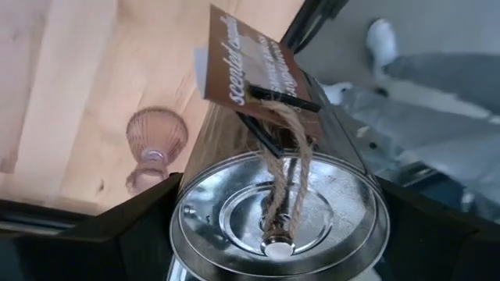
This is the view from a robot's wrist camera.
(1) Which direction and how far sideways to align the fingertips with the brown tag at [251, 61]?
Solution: left 1 centimeter
